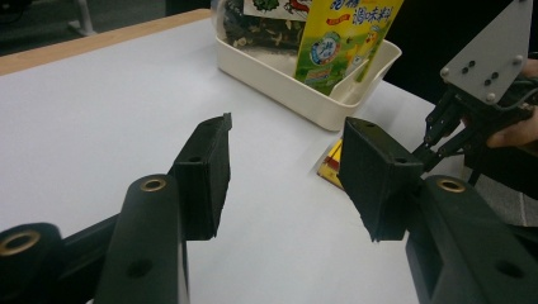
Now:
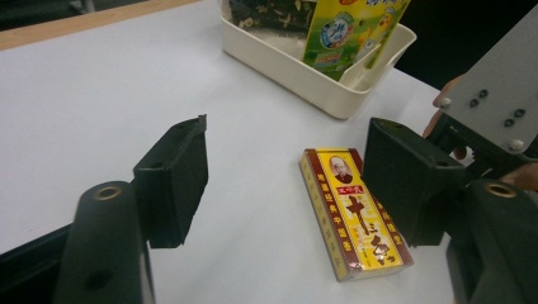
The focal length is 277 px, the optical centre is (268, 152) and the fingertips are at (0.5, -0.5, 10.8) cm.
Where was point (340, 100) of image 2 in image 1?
[331, 114]
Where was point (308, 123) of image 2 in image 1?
[302, 136]
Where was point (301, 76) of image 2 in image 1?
[293, 91]
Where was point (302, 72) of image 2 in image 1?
[294, 88]
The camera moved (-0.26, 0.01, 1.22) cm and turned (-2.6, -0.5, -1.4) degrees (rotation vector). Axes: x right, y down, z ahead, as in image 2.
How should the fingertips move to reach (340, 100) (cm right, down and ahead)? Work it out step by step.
Same point in image 1: (331, 114)
Lens distortion: small
With the camera's turn undone = (331, 114) rotated by (2.6, 0.5, 1.4) degrees = (335, 103)
Disparity in x = 335 - 340 = -5 px, too small to triangulate
Depth by eye ≈ 32.4 cm
Right of the camera = (x - centre x) · depth / focal length = (340 - 268) · 32.4 / 277 = 8.4 cm
Down from the camera = (y - centre y) · depth / focal length = (100 - 152) · 32.4 / 277 = -6.1 cm
From the fingertips = (right, down, depth) - fingertips = (8.4, -6.1, 32.4) - (0.5, -0.5, 10.8) = (7.9, -5.6, 21.6) cm
Between the fingers? no
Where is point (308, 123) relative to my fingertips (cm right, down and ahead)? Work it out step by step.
Same point in image 1: (302, 136)
Lens distortion: small
With the camera's turn undone = (302, 136) rotated by (2.6, 0.5, 1.4) degrees = (305, 124)
Disparity in x = 305 - 308 = -3 px, too small to triangulate
Depth by eye ≈ 33.6 cm
Right of the camera = (x - centre x) · depth / focal length = (308 - 268) · 33.6 / 277 = 4.9 cm
Down from the camera = (y - centre y) · depth / focal length = (123 - 152) · 33.6 / 277 = -3.5 cm
From the fingertips = (right, down, depth) - fingertips = (4.9, -3.5, 33.6) - (0.5, -0.5, 10.8) = (4.4, -3.0, 22.8) cm
Between the fingers? no
